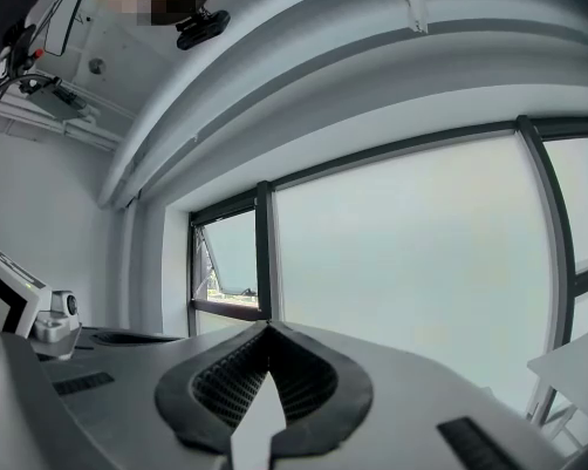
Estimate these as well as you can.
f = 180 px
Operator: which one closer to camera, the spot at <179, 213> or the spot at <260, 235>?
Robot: In the comparison between the spot at <179, 213> and the spot at <260, 235>, the closer to the camera is the spot at <260, 235>.
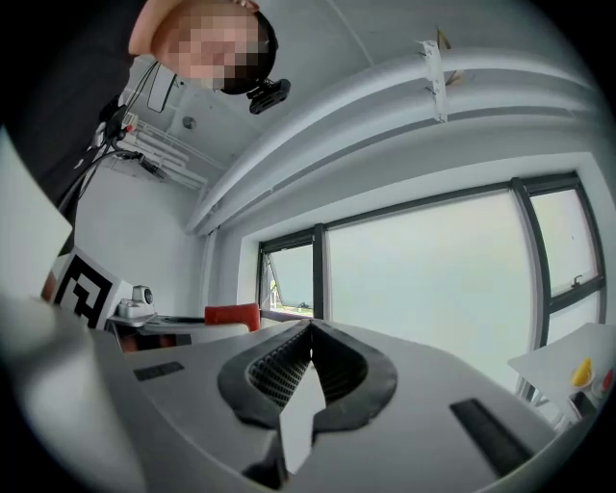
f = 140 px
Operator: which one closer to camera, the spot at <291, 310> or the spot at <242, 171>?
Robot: In the comparison between the spot at <291, 310> and the spot at <242, 171>, the closer to the camera is the spot at <242, 171>.
